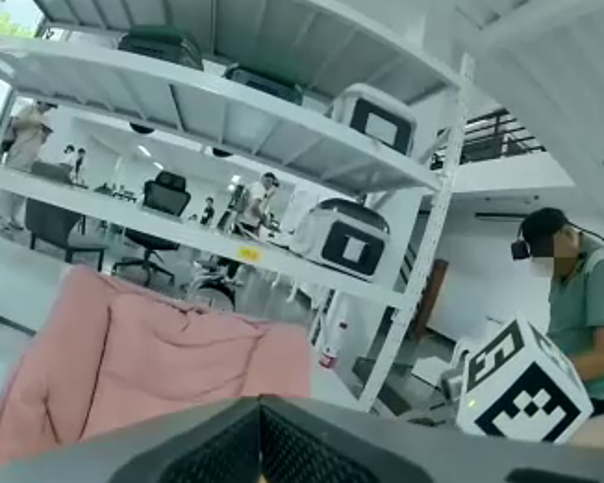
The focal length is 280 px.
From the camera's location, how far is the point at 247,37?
3.311 feet

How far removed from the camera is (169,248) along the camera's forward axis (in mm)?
2466

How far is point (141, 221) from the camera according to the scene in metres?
0.647

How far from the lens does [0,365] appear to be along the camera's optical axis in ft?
1.252

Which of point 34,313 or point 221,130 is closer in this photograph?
point 34,313

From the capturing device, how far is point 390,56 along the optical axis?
92.2 cm

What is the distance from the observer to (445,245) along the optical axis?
4.864 meters

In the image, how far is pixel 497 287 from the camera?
3784mm

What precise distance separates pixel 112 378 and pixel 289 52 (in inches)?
51.47

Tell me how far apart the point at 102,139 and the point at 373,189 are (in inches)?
231.97

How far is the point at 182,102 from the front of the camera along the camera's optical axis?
0.846 meters

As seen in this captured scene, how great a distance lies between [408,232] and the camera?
1.393 m

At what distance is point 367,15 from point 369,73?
84.7 cm

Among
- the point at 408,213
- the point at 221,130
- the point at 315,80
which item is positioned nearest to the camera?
the point at 221,130

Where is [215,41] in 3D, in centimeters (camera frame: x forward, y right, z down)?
(106.0, -35.1, -90.2)

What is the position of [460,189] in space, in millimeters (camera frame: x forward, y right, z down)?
(3974, 2357, -768)

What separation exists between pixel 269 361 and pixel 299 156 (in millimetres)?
817

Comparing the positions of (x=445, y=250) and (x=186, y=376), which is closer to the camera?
(x=186, y=376)

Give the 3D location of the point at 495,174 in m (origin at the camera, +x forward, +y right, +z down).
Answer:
(3.489, 2.635, -0.901)

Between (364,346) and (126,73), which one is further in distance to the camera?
(364,346)

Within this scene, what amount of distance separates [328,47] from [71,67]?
0.926 metres

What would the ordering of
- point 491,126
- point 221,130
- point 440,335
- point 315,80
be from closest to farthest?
point 221,130 < point 315,80 < point 491,126 < point 440,335

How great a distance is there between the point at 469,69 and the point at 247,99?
0.866 meters
